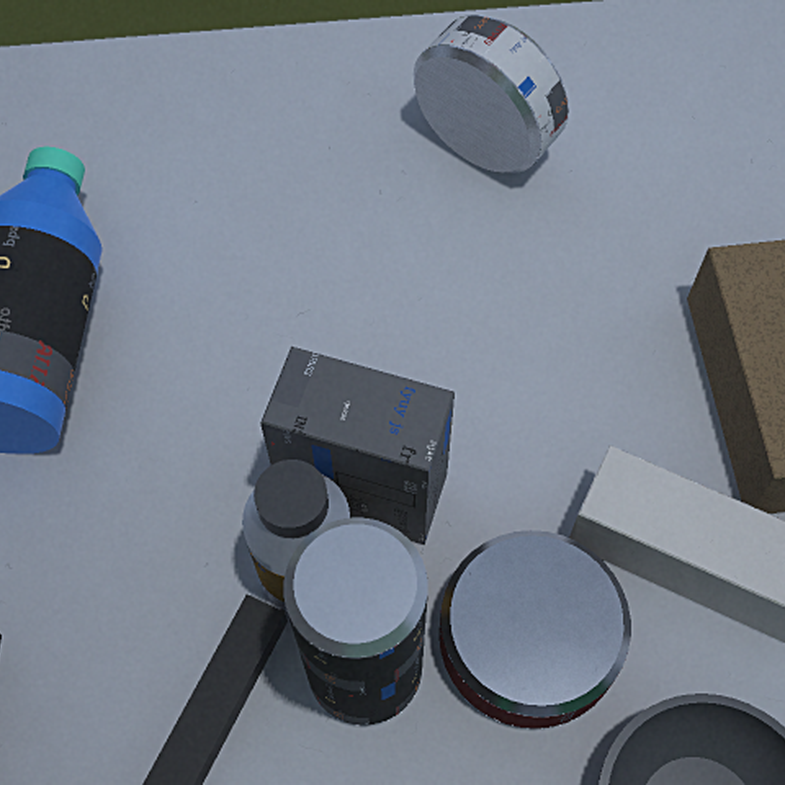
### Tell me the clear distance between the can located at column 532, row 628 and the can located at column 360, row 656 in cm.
0.9 centimetres

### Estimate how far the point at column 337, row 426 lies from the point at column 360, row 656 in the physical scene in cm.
11.3 centimetres

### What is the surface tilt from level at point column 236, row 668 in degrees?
0°

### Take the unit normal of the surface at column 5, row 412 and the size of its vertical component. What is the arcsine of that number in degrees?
0°

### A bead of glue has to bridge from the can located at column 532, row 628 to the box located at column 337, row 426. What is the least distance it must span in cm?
2.4 centimetres

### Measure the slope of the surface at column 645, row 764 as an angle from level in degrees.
37°

